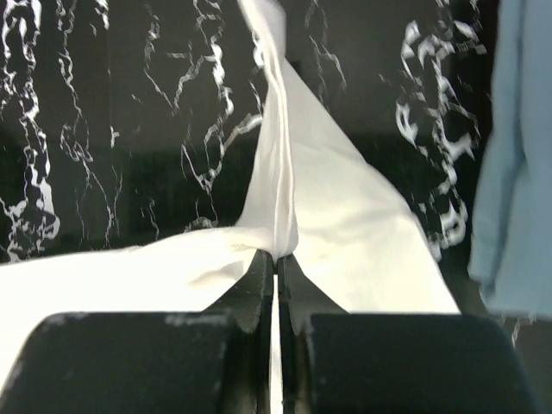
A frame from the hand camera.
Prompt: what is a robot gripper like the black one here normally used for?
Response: grabbing and holding things

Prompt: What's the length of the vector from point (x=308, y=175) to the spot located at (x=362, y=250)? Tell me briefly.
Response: I get 0.064 meters.

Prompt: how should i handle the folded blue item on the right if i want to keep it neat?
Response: support it from underneath and keep it level so the folds stay in place.

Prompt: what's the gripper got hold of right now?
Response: a piece of white cloth

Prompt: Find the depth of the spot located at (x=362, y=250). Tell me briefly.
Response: I'd estimate 0.233 meters.

